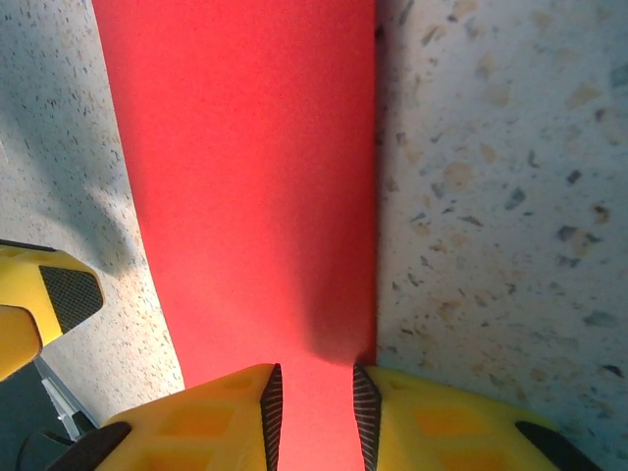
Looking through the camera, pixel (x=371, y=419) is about 7.7 centimetres away.
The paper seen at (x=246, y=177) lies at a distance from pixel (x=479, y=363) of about 6.4 centimetres.
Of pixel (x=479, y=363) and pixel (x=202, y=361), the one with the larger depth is pixel (x=202, y=361).
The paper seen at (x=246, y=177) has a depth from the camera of 9.3 centimetres.
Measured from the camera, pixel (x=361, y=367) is 8.6 centimetres away.
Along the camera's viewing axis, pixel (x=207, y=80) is 9.0 centimetres out.
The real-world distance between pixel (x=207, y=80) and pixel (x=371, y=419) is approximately 8.3 centimetres.
